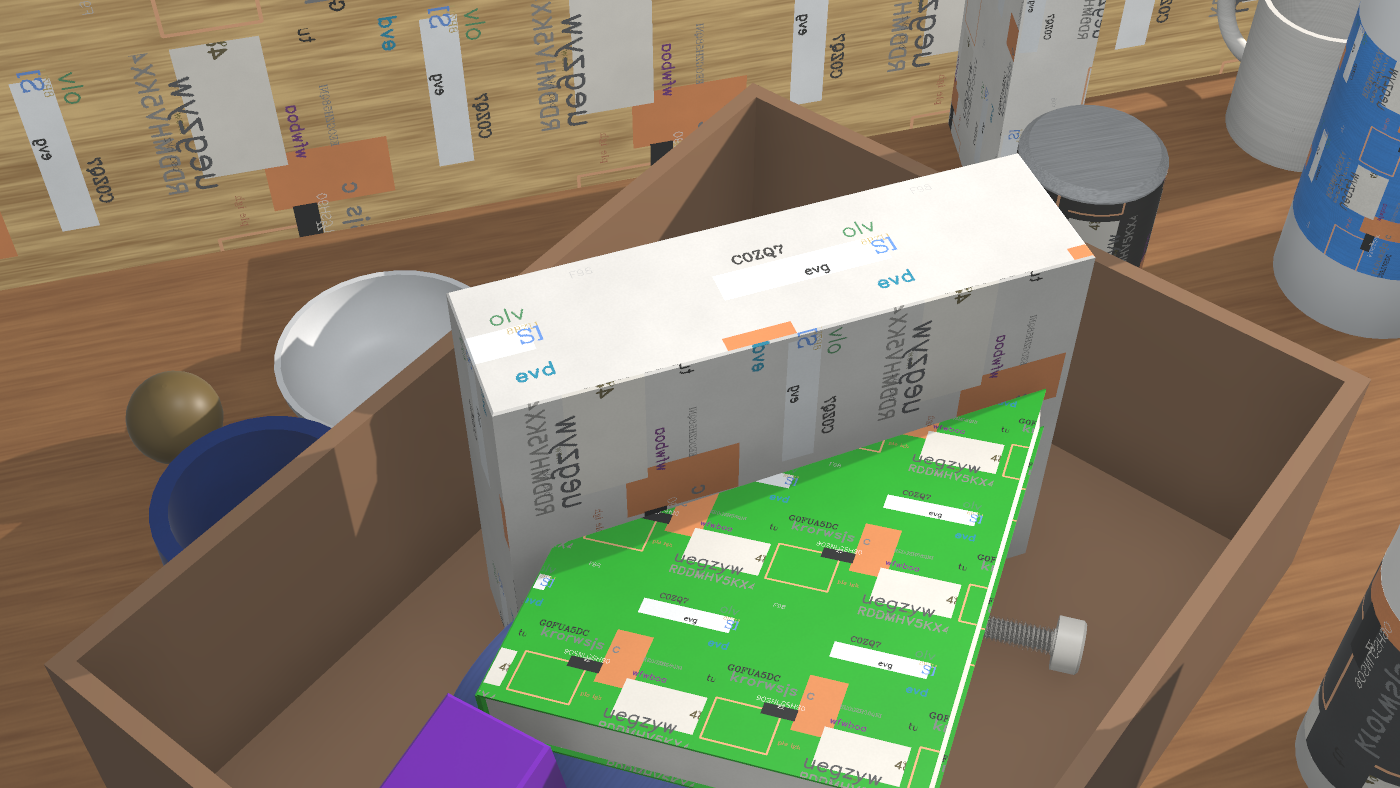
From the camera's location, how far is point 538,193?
4.061ft

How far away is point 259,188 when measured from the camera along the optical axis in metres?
1.169

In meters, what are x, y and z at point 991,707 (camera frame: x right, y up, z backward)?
(0.119, -0.128, -0.707)

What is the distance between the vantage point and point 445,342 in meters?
0.683

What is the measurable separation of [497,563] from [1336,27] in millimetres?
569

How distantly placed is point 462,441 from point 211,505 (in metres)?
0.126

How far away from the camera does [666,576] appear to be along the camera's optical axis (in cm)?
62.2

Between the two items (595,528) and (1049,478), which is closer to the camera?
(595,528)

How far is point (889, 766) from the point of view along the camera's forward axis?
0.558m

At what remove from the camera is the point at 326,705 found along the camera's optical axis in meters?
0.707

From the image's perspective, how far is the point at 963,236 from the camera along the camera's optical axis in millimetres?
632

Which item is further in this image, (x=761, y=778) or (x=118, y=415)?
(x=118, y=415)

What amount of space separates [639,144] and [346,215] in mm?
212

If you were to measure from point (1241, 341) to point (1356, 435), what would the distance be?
6.10 inches

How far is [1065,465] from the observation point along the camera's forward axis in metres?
0.794

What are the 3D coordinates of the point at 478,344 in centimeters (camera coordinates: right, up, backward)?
(-7.6, 1.7, -59.5)

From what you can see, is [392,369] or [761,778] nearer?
[761,778]
